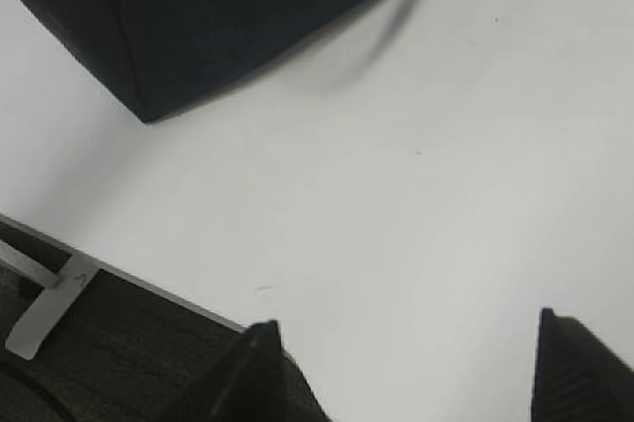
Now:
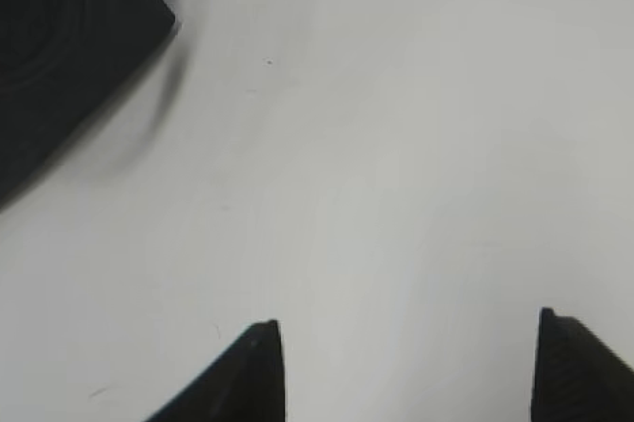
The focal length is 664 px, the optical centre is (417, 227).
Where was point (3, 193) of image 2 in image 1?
[230, 80]
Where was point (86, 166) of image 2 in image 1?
[305, 74]
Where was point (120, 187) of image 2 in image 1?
[329, 103]
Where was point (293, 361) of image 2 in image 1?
[442, 315]
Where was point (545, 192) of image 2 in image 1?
out of view
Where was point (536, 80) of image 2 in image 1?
out of view
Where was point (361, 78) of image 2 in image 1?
[585, 55]
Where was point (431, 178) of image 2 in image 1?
[629, 177]
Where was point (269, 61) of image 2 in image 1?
[497, 16]
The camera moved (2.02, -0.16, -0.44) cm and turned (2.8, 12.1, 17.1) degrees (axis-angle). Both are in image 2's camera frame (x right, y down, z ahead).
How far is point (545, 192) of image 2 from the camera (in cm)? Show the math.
In image 1: out of view, so can't triangulate
Estimated depth ≈ 39.9 cm
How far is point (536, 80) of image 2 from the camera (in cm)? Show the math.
In image 1: out of view, so can't triangulate
Estimated depth ≈ 45.4 cm
